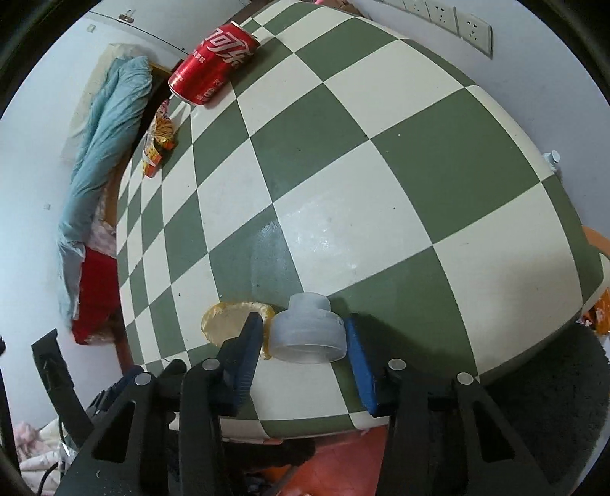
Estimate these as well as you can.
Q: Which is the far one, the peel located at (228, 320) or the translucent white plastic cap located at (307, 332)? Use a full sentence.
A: Measured from the camera, the farther of the peel located at (228, 320) and the translucent white plastic cap located at (307, 332) is the peel.
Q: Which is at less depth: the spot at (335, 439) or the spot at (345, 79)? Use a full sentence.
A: Of the spot at (335, 439) and the spot at (345, 79), the lower depth value goes to the spot at (345, 79).
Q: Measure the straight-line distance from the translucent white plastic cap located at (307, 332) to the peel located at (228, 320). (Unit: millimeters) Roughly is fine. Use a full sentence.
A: Taking depth into account, the translucent white plastic cap located at (307, 332) and the peel located at (228, 320) are 62 millimeters apart.
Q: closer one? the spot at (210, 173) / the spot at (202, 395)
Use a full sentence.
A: Of the spot at (202, 395) and the spot at (210, 173), the one nearer the lens is the spot at (202, 395).
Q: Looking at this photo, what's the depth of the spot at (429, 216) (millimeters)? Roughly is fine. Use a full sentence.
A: The distance between the lens and the spot at (429, 216) is 111 millimeters.
